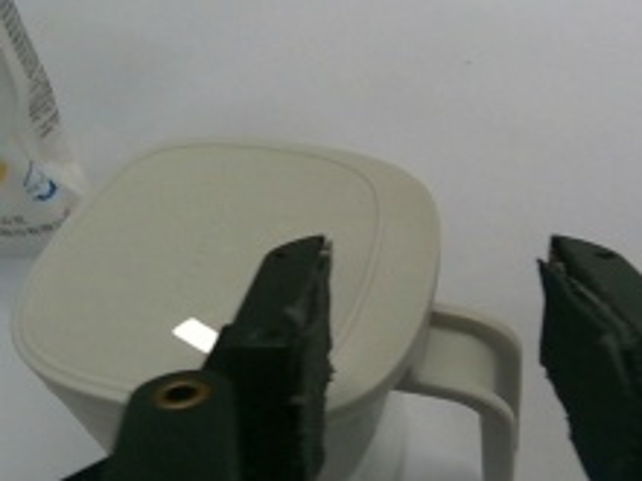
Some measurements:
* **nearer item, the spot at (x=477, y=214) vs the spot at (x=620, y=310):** The spot at (x=620, y=310)
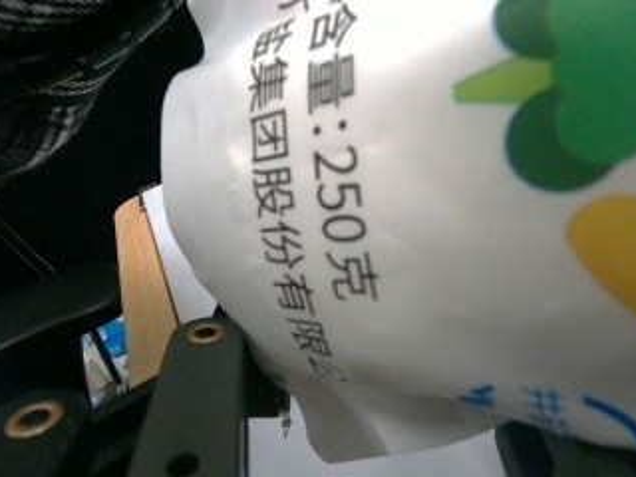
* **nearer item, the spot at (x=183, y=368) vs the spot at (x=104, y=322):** The spot at (x=183, y=368)
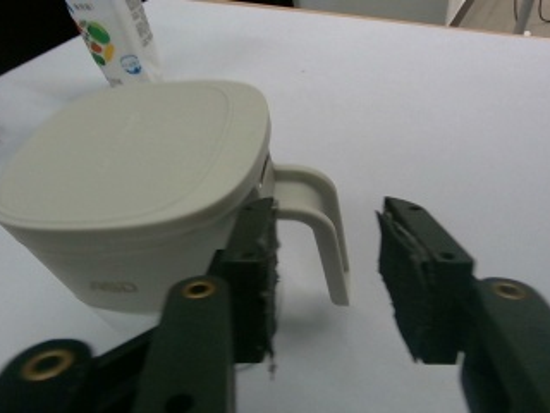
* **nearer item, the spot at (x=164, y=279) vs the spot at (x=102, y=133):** The spot at (x=164, y=279)
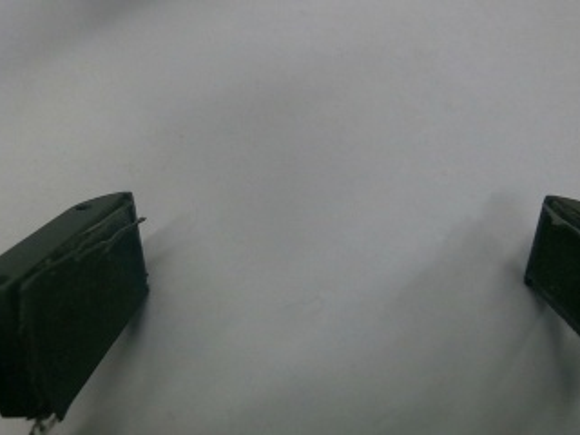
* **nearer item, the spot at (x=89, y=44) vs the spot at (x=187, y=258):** The spot at (x=187, y=258)
